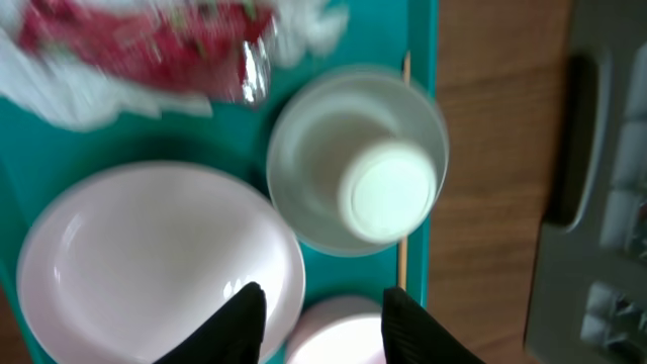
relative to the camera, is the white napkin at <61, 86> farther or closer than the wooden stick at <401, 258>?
closer
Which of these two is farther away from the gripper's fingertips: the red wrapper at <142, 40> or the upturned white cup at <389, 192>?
the red wrapper
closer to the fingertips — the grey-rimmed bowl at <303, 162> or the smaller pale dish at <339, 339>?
the grey-rimmed bowl
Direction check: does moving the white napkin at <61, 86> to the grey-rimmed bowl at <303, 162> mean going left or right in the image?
right
